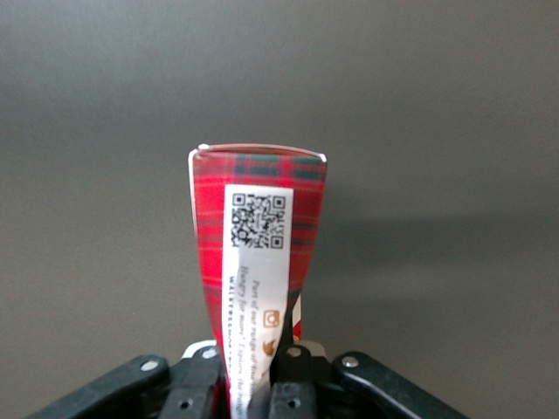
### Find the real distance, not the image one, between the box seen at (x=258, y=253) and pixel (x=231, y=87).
About 0.176 meters.

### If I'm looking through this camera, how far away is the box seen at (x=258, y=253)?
About 0.091 meters.

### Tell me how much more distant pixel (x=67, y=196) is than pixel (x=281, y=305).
About 0.141 meters.

